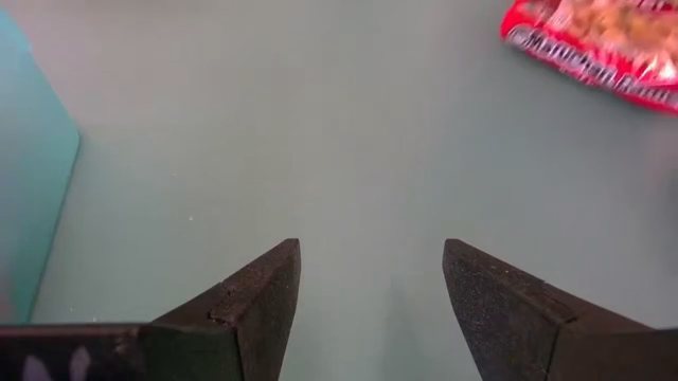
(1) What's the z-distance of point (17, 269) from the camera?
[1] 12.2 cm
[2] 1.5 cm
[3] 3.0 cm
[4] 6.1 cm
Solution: 1
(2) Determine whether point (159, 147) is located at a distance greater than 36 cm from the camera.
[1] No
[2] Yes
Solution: 1
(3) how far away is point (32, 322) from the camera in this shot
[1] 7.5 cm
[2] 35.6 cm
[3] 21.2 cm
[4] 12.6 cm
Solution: 4
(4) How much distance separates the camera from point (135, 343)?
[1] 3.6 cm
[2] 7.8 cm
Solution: 1
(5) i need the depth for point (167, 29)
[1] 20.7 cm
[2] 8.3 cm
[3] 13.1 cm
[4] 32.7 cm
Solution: 1
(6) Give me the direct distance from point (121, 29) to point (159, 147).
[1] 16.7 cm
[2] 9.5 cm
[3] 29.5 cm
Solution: 2
